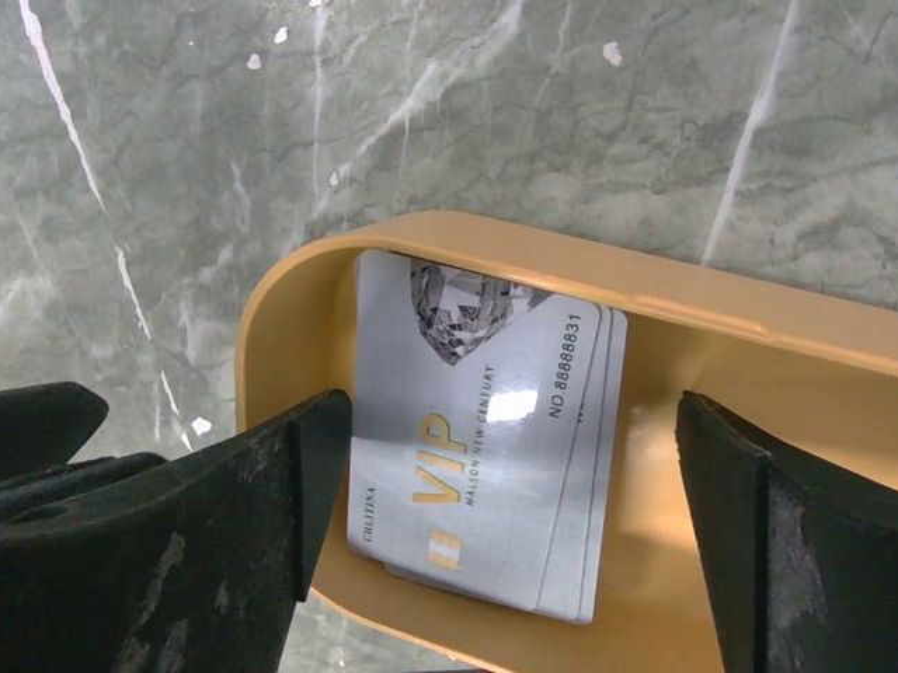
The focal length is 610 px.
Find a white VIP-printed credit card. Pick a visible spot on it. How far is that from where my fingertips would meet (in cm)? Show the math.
Where the fingertips would meet: at (512, 410), depth ≈ 14.9 cm
White VIP-printed credit card: at (488, 356), depth ≈ 13.3 cm
Ahead = object depth - fingertip depth = 13.3 - 14.9 = -1.6 cm
Right of the fingertips ≈ -0.4 cm
Down from the fingertips ≈ -1.4 cm
Straight-line distance = √(ahead² + right² + down²) = √((-1.6)² + (-0.4)² + (-1.4)²) = 2.2 cm
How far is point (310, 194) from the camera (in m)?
0.17
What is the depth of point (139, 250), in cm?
18.8
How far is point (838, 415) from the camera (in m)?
0.14
